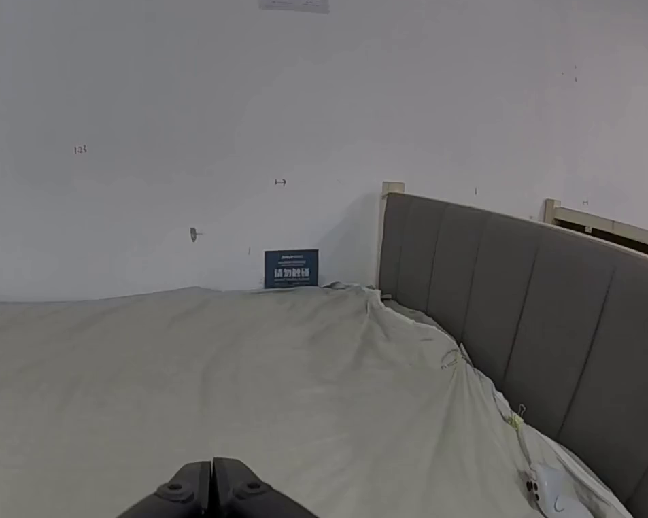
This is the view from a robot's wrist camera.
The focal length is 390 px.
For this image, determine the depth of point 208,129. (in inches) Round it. 43 inches
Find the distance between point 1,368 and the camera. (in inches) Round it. 22 inches
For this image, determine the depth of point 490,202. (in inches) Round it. 57 inches
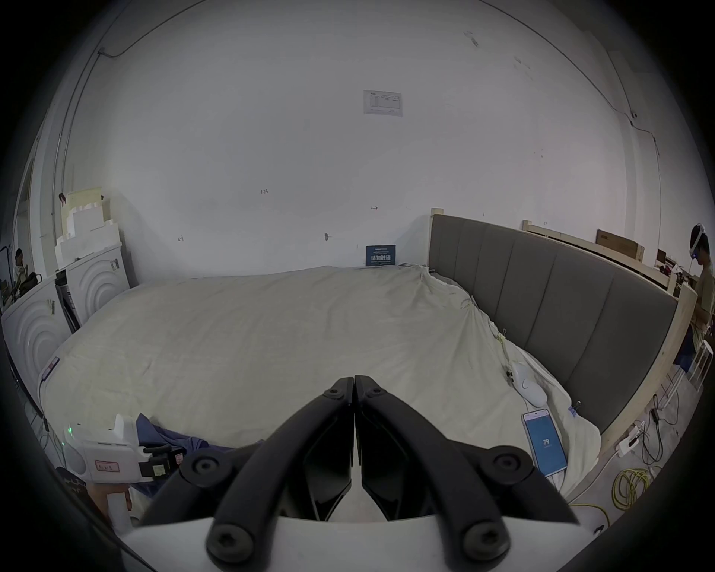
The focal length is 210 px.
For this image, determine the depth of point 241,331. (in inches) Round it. 23 inches
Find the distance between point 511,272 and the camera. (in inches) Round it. 20 inches
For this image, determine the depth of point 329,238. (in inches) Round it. 46 inches
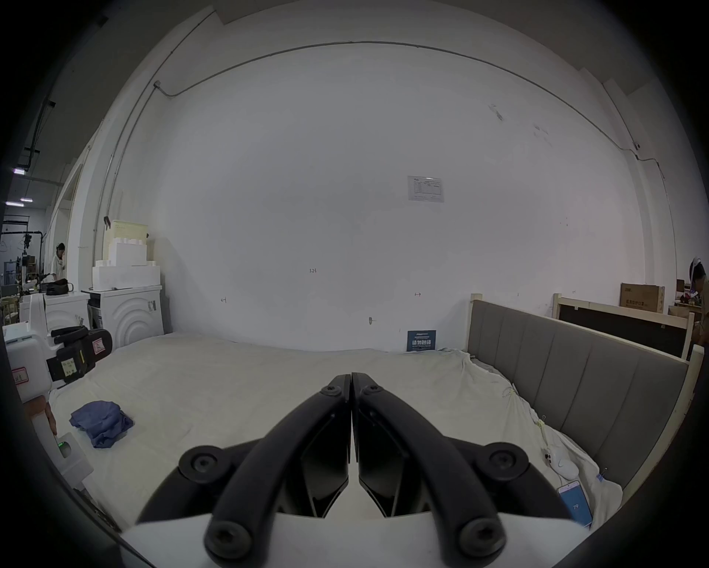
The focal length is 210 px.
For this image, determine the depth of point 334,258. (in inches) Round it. 47 inches
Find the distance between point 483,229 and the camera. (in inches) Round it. 45 inches
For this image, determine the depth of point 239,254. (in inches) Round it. 48 inches
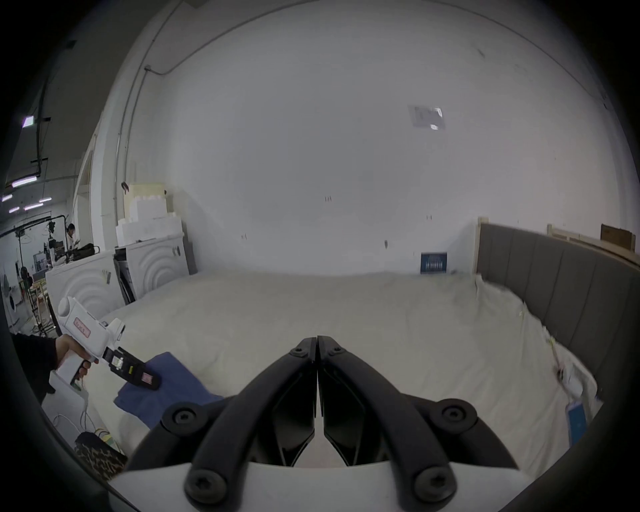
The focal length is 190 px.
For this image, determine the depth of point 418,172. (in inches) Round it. 38 inches
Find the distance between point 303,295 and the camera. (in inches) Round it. 34 inches
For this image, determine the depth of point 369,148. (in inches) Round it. 39 inches
